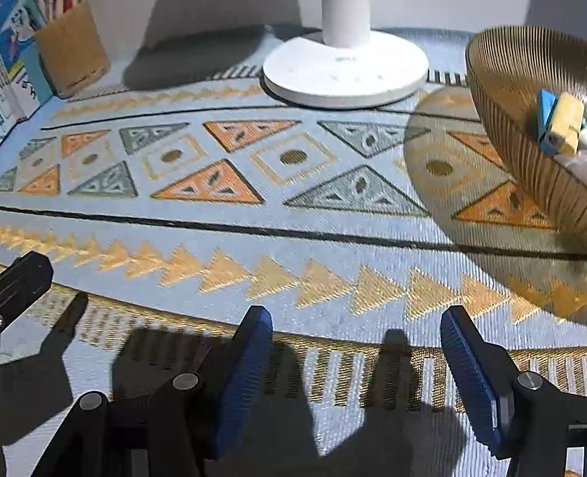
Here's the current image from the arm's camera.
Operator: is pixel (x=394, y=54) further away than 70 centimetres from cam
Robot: Nope.
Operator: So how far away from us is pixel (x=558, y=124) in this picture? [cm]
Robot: 16.9 centimetres.
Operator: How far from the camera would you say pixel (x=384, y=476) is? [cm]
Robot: 11.3 centimetres.
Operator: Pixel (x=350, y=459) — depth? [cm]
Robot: 12.0 centimetres.
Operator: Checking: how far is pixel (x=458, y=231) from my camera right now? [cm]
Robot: 17.9 centimetres.
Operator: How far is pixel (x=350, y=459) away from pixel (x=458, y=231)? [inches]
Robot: 5.3 inches.
